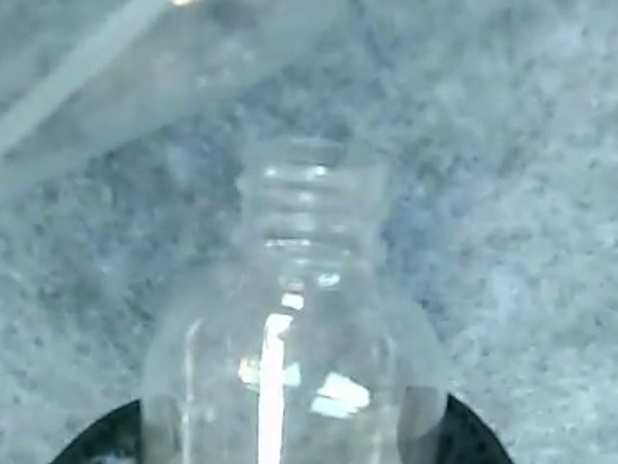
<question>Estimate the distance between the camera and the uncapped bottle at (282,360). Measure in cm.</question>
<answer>Around 11 centimeters</answer>
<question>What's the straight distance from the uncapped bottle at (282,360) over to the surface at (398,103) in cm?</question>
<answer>Around 4 centimeters</answer>
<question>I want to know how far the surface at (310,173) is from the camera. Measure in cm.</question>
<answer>Around 11 centimeters</answer>
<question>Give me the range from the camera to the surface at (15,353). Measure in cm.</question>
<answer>Around 13 centimeters</answer>
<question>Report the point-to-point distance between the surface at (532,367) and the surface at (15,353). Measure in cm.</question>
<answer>Around 9 centimeters</answer>
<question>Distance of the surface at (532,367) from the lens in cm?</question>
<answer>Around 12 centimeters</answer>
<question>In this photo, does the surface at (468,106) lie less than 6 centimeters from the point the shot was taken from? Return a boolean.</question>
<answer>False</answer>
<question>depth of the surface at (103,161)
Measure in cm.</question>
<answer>Around 11 centimeters</answer>
